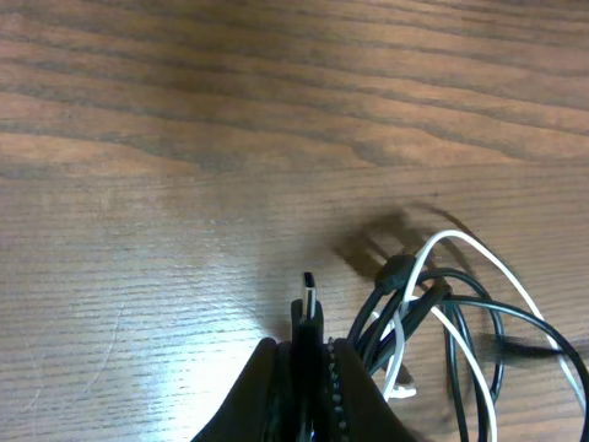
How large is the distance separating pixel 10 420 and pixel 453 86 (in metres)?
0.279

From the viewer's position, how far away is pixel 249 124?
0.198 metres

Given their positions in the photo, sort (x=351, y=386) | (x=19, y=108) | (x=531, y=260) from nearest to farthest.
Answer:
(x=351, y=386), (x=19, y=108), (x=531, y=260)

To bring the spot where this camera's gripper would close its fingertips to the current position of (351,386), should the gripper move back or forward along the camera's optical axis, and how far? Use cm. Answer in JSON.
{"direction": "back", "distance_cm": 2.5}

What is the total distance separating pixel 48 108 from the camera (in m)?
0.179

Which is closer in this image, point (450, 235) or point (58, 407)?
point (58, 407)

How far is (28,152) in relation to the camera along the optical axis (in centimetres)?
17.9

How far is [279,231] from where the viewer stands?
206 millimetres

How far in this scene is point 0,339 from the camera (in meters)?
0.183

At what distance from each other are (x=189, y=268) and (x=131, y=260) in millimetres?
27

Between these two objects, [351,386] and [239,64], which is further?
[239,64]

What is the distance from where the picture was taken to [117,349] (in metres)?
0.194

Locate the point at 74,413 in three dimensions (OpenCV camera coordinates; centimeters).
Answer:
(-10.5, 9.2, 19.2)

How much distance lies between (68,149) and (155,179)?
39mm

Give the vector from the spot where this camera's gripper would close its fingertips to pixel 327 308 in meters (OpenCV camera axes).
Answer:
(0.016, 0.013, 0.119)

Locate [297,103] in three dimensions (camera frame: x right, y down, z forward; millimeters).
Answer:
(2, -59, 202)

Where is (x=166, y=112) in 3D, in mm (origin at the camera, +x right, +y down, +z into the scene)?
(-60, -51, 189)

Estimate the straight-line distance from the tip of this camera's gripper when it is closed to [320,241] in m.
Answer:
0.119

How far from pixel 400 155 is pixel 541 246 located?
0.112m

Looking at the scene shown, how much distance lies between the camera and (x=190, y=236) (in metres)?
0.197

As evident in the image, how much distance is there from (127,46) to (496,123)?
200mm

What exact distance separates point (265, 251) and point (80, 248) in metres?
0.086

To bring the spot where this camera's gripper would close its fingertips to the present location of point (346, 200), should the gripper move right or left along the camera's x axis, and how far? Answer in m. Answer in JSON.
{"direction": "right", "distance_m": 0.026}

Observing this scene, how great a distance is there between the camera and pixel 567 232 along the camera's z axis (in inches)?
9.66

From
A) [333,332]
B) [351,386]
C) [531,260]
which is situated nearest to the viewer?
[351,386]

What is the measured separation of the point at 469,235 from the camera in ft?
0.755

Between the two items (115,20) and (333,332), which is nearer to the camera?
(115,20)
